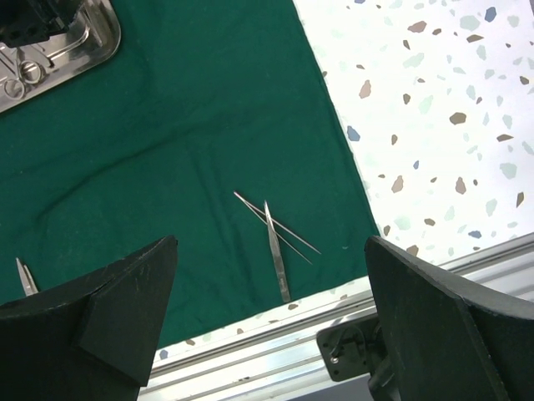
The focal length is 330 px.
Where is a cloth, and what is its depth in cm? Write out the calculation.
Position in the image: (209, 106)
Opposite edges: (115, 57), (211, 329)
Size in the image = √((211 − 115)² + (329 − 57)²) = 288 px
Real size ≈ 36.2 cm
Distance = focal length × real size ÷ size in the image = 330 × 36.2 ÷ 288 = 41.5 cm
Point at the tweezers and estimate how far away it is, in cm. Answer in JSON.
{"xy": [28, 284], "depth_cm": 43.8}
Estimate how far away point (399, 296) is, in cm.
11.0
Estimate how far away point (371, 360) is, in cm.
41.6
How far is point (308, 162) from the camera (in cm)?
39.5
